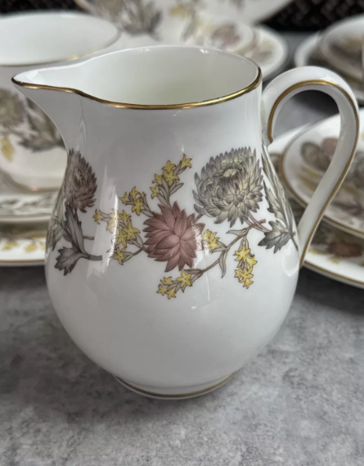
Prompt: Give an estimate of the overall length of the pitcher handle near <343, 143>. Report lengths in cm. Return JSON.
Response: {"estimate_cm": 6.1}

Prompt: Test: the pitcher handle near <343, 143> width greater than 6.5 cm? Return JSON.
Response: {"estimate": false}

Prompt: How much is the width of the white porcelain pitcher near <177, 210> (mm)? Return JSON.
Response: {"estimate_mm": 103}

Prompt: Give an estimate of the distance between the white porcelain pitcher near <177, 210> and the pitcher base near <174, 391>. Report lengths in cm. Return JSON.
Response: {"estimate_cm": 6.5}

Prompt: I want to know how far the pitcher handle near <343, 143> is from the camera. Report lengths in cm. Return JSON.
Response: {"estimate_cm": 25.9}

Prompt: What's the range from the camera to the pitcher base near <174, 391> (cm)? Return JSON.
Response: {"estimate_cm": 26.0}

